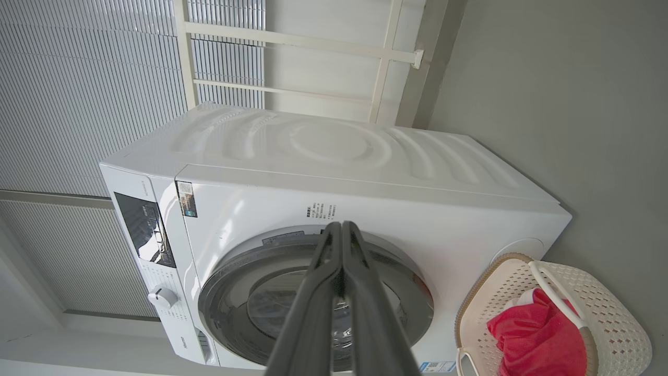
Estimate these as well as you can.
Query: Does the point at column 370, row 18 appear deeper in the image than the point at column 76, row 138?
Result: No.
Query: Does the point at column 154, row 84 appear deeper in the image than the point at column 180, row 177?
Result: Yes.
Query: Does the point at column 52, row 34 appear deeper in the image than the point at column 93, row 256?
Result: No.
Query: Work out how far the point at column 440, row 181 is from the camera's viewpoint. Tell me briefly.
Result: Maybe 19.4 inches.
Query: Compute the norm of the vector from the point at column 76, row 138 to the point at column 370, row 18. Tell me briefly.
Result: It's about 65.0 inches.
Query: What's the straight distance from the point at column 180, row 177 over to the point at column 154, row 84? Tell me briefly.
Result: About 47.2 inches.
